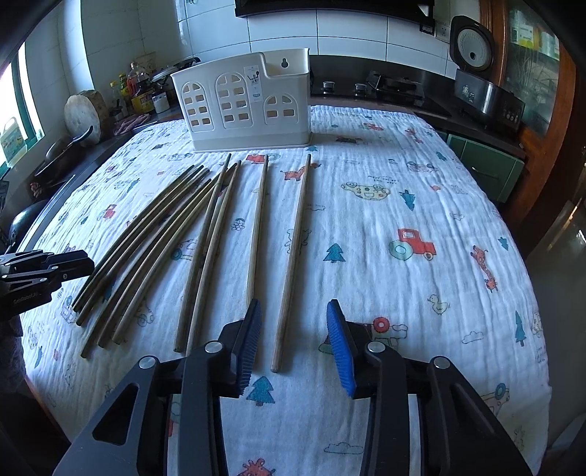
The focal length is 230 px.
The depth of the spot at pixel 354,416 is 99 mm.
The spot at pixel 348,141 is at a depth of 306 mm.
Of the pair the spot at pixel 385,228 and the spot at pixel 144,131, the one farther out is the spot at pixel 144,131.
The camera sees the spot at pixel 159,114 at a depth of 692 mm.
